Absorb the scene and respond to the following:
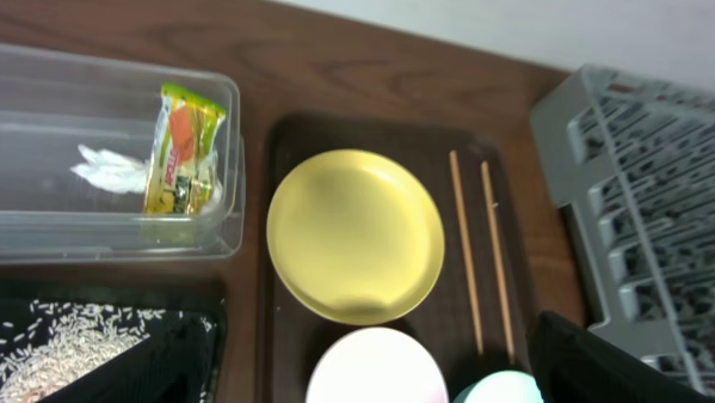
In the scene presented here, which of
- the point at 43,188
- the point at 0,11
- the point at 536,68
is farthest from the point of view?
the point at 536,68

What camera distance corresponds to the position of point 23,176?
0.342 meters

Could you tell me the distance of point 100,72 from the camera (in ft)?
1.015

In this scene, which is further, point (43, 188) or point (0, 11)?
point (0, 11)

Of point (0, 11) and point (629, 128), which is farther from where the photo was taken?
point (629, 128)

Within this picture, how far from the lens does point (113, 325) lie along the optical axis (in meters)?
0.319

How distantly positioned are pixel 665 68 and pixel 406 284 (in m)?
0.605

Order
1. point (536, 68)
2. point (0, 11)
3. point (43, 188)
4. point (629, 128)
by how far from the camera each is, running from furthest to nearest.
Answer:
point (536, 68)
point (629, 128)
point (0, 11)
point (43, 188)

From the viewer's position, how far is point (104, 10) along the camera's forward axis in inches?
17.28

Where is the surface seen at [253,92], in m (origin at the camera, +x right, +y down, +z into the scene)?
(-0.120, -0.126, 0.449)

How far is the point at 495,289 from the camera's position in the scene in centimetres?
43.0

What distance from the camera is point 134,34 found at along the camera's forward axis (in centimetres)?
43.7

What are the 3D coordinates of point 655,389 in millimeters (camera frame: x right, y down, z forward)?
(46, 29, 59)

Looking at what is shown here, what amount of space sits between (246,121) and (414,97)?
0.733 feet

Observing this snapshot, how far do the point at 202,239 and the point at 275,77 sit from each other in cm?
22.4

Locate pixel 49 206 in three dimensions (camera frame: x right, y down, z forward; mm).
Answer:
(-266, 4, 337)

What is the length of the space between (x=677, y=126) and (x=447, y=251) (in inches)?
17.28

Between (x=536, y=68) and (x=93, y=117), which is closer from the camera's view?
(x=93, y=117)

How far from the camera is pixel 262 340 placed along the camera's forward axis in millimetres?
346

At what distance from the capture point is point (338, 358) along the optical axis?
0.324m

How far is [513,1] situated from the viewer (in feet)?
1.703

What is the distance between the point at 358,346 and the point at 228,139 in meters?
0.206

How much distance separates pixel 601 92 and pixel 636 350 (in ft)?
1.102
